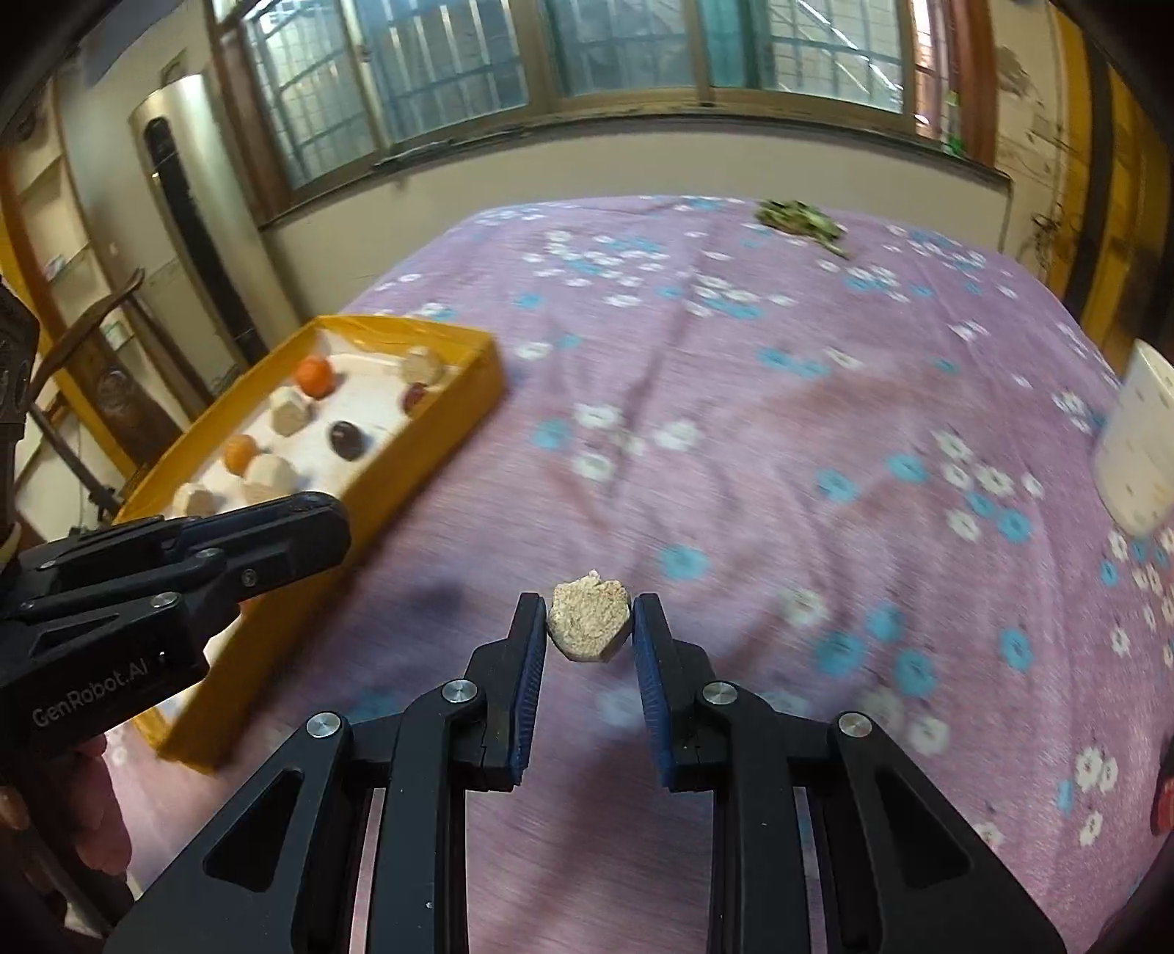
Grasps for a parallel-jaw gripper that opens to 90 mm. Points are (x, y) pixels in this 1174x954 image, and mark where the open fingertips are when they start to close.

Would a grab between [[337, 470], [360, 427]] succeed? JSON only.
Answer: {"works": true}

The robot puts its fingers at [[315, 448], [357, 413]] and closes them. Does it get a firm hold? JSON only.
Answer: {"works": false, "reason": "misses"}

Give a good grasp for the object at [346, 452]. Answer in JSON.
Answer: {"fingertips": [[327, 451], [374, 443]]}

